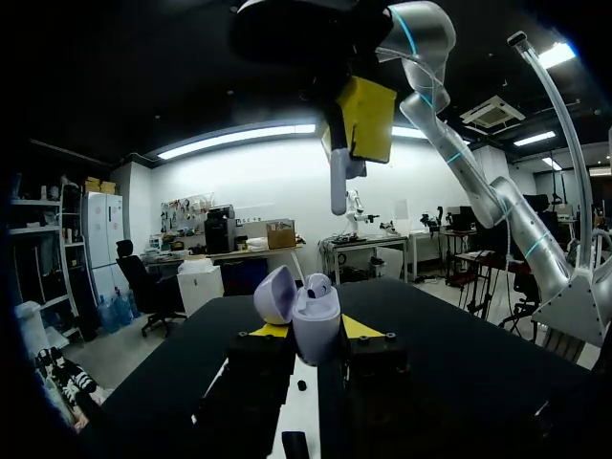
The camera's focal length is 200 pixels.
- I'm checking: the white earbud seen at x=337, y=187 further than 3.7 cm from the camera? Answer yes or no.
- yes
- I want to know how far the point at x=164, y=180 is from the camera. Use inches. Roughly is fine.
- About 111 in from the camera.
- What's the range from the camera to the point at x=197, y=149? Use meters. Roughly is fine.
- 2.60 m.
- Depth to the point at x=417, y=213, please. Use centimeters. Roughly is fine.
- Somewhere near 326 cm.
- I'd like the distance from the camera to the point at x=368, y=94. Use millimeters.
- It's about 70 mm away.
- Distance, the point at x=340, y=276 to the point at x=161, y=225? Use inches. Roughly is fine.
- About 130 in, straight-line.
